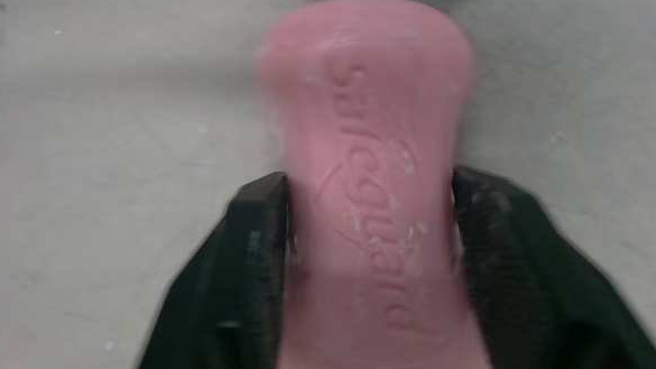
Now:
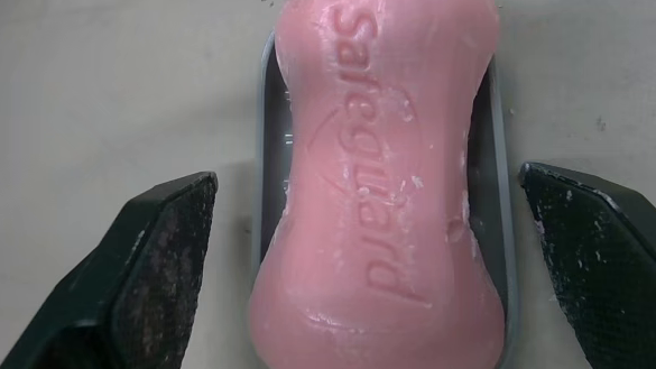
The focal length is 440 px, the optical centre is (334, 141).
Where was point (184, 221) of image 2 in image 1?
on the gripper
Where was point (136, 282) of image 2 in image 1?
on the gripper
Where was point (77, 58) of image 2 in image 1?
out of view
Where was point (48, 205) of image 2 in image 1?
out of view
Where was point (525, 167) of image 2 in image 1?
moved
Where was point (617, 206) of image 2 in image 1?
on the gripper
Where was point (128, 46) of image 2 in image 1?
out of view
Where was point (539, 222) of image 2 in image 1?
on the gripper
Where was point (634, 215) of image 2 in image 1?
on the gripper
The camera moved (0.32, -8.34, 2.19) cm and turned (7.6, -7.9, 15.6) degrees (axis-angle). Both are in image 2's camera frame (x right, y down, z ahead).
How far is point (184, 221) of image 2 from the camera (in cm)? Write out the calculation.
Same point in image 1: it moves with the camera, so can't triangulate
Depth ≈ 7.9 cm
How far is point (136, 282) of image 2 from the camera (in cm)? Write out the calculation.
Same point in image 1: it moves with the camera, so can't triangulate
Depth ≈ 6.0 cm
